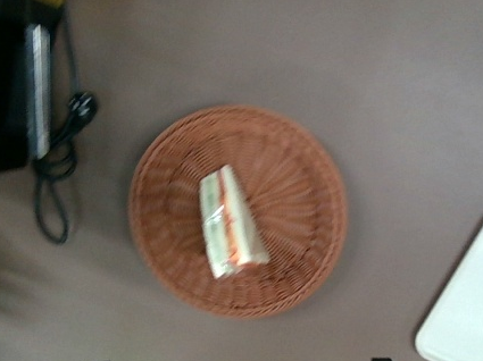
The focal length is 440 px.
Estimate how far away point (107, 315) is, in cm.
69.7
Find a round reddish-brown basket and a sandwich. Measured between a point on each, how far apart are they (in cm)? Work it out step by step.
Round reddish-brown basket: at (297, 184), depth ≈ 61.9 cm
Sandwich: at (230, 221), depth ≈ 55.7 cm
Difference in the image plane ≈ 9.9 cm
Depth difference = 61.9 − 55.7 = 6.2 cm
Straight-line distance = √(difference in the image plane² + depth difference²) = √(9.9² + 6.2²) = 11.7 cm
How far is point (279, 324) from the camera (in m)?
0.686
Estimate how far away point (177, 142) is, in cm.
59.5
